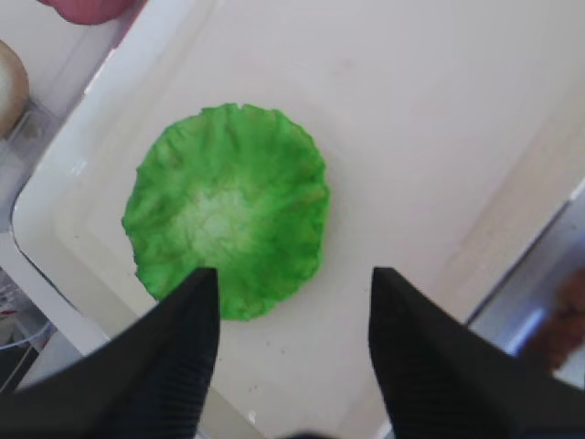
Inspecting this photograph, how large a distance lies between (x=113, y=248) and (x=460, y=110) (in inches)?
8.74

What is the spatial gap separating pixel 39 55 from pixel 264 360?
0.263 meters

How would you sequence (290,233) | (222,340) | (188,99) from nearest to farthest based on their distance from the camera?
(290,233) → (222,340) → (188,99)

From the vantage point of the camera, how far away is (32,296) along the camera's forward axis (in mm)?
303

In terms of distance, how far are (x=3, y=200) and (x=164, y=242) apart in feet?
0.500

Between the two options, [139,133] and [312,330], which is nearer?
[312,330]

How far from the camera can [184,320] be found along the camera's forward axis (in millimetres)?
89

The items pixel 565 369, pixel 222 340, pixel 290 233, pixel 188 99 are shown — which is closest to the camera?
pixel 565 369

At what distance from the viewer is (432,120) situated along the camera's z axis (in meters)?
0.234

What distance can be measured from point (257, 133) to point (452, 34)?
11.4 cm

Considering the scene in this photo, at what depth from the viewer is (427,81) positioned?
0.236m

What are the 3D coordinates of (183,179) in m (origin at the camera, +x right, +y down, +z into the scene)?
(-0.062, -0.014, 0.247)

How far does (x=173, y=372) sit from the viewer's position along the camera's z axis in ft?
0.264

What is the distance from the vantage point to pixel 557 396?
0.062 meters

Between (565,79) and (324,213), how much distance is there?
131 mm

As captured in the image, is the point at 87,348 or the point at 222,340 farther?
the point at 87,348

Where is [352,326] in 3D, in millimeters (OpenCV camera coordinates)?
(31, 65, 239)

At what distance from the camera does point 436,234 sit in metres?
0.230

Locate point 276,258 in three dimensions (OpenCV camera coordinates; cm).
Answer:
(-1.0, 2.7, 22.9)

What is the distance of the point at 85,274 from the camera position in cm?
28.7

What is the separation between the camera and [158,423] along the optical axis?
7.2 cm

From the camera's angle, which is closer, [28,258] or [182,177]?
[182,177]

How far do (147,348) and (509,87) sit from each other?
0.214 m
